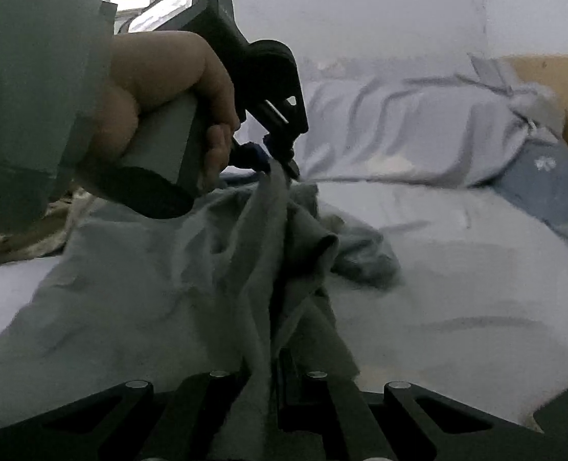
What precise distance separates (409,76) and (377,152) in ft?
1.212

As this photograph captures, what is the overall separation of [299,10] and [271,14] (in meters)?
0.106

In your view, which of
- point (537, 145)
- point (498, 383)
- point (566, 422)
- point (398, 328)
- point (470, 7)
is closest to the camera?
point (566, 422)

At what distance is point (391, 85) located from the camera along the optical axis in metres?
0.971

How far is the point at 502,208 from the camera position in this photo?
65.1 cm

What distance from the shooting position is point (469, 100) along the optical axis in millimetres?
847

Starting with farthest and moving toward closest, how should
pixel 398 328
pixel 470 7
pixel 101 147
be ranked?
pixel 470 7
pixel 398 328
pixel 101 147

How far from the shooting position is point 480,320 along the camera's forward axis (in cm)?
28.3

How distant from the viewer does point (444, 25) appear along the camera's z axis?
1.296 metres

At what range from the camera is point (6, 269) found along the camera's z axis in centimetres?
32.3

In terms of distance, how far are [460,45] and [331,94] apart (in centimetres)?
82.1

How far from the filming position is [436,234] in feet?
1.542

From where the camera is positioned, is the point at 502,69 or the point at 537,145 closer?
the point at 537,145

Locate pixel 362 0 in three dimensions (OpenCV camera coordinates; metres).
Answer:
(0.311, -0.896, 1.265)

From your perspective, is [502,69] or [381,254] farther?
[502,69]

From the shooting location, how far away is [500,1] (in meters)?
1.138

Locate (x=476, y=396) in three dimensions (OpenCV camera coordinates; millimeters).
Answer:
(123, 102, 203)

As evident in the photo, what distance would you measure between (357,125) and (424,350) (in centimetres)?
73.1

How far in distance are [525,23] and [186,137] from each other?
4.722ft

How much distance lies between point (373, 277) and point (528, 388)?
0.171m

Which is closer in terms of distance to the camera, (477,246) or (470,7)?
(477,246)

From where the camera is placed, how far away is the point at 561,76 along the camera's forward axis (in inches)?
33.07

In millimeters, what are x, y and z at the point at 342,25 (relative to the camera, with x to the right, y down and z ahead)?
(229, -783, 1297)
